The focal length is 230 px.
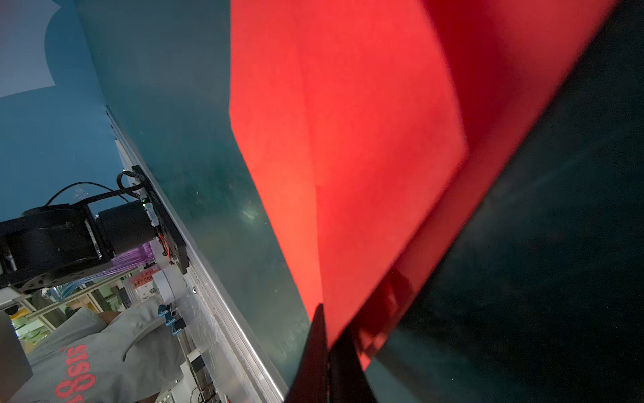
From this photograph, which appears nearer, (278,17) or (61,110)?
(278,17)

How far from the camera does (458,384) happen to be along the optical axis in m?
0.064

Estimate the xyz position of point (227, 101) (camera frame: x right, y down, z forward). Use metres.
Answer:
(-0.045, -0.038, 0.106)

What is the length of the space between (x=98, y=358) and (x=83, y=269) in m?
0.989

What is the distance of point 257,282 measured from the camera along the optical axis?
152mm

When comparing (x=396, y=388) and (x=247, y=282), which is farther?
(x=247, y=282)

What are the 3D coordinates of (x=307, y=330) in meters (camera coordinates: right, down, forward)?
(-0.008, 0.072, 0.120)

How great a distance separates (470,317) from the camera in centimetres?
5.6

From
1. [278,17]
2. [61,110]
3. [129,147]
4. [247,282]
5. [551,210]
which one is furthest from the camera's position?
[61,110]

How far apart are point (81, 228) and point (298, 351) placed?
12.97 inches

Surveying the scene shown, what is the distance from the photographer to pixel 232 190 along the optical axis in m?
0.136

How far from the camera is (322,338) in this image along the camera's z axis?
7.2 centimetres

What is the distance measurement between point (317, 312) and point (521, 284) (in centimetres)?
6.3

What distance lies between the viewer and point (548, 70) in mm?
34

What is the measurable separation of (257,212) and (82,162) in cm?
65.5

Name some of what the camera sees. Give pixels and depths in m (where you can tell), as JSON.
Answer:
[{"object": "red paper", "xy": [348, 139]}, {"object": "grey shirt", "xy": [87, 355], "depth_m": 0.875}]

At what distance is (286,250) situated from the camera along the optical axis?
0.361 feet

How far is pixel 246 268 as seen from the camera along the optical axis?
0.520ft
